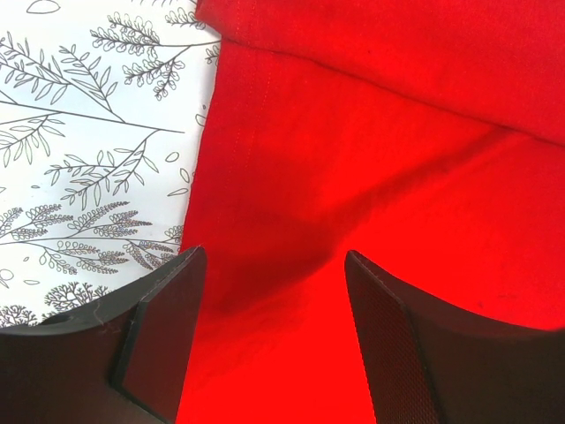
The spot at pixel (436,358) sits 64 mm from the camera.
For the spot at pixel (282,45) versus the spot at pixel (383,311), closer to the camera is the spot at pixel (383,311).
Subtracting the depth of the spot at pixel (161,22) from that of the spot at pixel (296,374) gives 69 mm.
The distance between the lens and the spot at pixel (503,21) is 154 mm.
